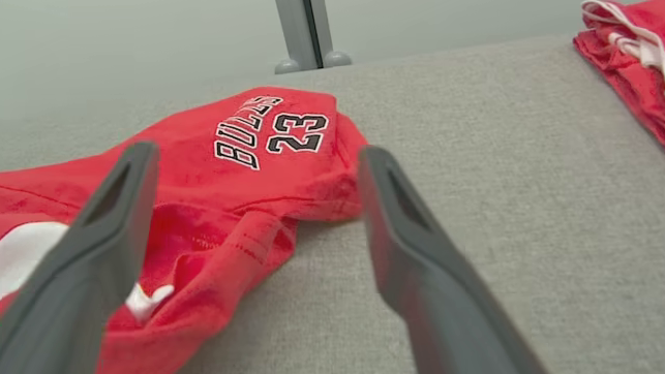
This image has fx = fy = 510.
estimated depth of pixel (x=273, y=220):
0.229 m
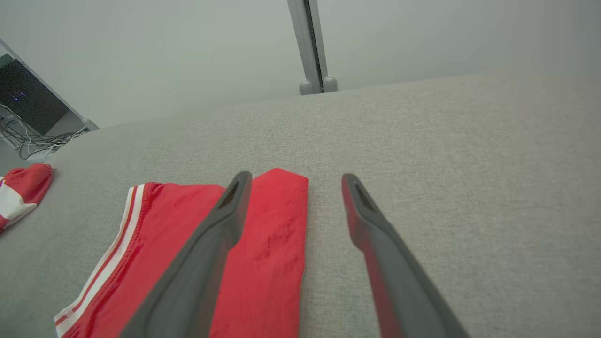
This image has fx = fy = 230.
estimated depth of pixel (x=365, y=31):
0.537 m
